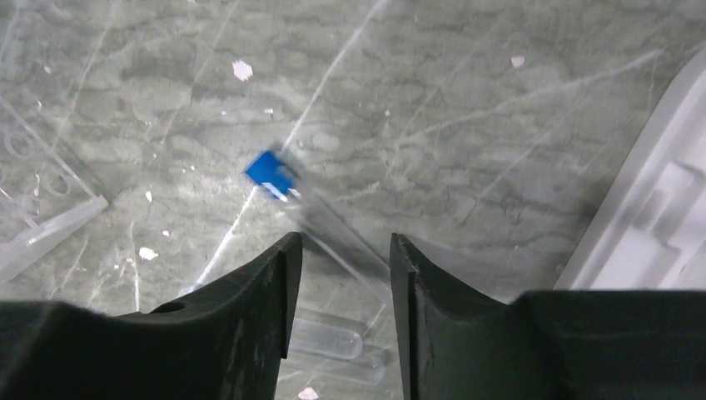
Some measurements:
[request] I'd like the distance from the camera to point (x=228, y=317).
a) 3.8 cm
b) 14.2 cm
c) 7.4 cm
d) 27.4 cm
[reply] c
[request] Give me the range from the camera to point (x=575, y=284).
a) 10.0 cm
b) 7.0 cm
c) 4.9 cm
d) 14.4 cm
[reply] d
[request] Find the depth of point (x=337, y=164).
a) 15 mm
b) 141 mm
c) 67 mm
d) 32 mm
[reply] b
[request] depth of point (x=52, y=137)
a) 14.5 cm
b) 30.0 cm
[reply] a
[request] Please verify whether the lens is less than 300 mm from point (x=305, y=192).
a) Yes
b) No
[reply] a
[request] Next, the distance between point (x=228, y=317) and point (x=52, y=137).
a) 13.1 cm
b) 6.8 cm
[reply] a
